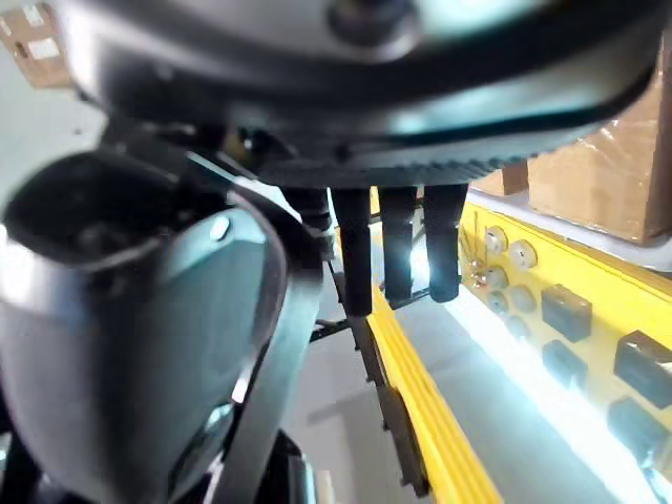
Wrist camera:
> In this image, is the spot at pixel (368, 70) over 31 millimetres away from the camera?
Yep
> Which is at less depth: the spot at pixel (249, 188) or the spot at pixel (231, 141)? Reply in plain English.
The nearer one is the spot at pixel (231, 141).
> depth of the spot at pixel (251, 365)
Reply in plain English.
Somewhere near 74 millimetres.
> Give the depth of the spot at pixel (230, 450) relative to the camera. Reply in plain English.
Close to 66 millimetres.
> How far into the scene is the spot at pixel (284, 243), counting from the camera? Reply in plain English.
Maybe 79 millimetres.
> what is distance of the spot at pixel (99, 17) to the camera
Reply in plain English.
Looks like 39 millimetres.
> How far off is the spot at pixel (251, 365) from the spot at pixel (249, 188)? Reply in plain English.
They're about 45 millimetres apart.
